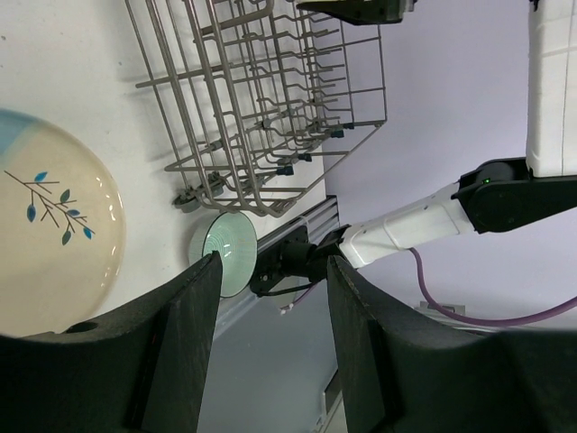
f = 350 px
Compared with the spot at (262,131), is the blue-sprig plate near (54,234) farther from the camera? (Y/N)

N.

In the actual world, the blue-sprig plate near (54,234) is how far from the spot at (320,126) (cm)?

About 51.1 centimeters.

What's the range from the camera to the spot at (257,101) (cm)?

About 56.0 centimeters.

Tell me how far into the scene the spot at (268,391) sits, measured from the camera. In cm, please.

About 64.6 centimeters.

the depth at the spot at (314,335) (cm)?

About 80.8 centimeters.

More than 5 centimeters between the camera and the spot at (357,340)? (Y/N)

Y.

